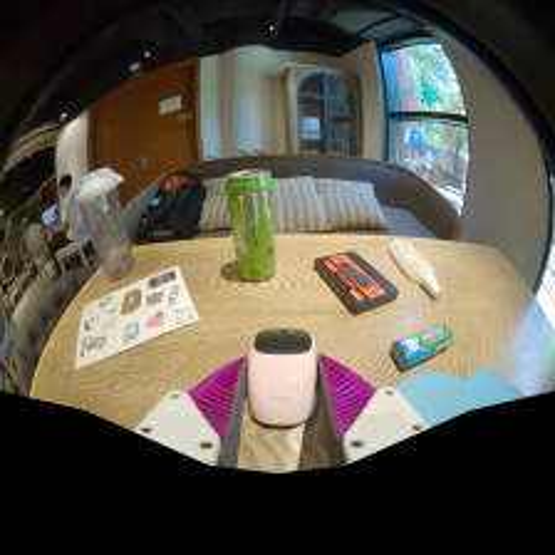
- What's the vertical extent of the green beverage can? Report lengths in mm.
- 150 mm
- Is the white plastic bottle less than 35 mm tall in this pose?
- Yes
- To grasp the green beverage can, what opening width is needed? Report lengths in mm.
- 51 mm
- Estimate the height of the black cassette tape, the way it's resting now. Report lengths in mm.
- 17 mm
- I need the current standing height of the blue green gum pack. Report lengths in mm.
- 21 mm
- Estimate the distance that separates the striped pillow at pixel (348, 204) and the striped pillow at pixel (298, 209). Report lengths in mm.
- 254 mm
